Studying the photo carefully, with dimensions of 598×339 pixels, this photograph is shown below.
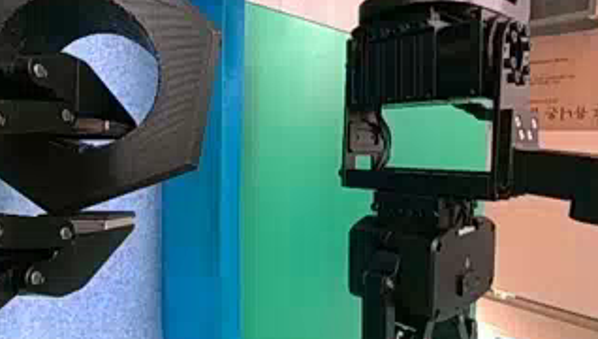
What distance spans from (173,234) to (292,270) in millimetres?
193

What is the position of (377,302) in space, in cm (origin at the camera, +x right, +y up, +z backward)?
(3.9, -6.7, -20.4)

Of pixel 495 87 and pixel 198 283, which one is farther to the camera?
pixel 198 283

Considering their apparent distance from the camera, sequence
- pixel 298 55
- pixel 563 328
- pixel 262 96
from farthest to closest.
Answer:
pixel 563 328, pixel 298 55, pixel 262 96

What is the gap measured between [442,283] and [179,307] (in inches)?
9.95

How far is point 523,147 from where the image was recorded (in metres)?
0.196

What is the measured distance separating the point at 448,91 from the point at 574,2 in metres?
2.445

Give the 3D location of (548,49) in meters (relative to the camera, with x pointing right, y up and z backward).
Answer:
(1.323, 0.635, -2.147)

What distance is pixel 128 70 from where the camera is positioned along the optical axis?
343 millimetres

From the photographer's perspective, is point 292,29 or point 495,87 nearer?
point 495,87

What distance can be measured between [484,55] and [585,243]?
87.36 inches

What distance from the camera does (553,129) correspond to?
84.28 inches

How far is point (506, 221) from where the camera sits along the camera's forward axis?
2.203 metres

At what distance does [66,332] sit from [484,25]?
36.7 cm

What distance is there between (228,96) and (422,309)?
20.2 centimetres

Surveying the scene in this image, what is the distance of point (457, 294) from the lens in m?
0.214

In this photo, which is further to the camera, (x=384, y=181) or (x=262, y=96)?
(x=262, y=96)

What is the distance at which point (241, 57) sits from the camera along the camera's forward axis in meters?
0.314

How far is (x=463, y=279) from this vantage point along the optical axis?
21.3cm

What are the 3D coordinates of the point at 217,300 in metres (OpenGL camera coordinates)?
(-0.066, -0.106, -0.327)

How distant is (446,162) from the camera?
78.8 centimetres

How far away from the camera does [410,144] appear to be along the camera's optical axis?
0.691 metres

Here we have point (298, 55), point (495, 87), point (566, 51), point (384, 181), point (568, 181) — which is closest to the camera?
point (568, 181)
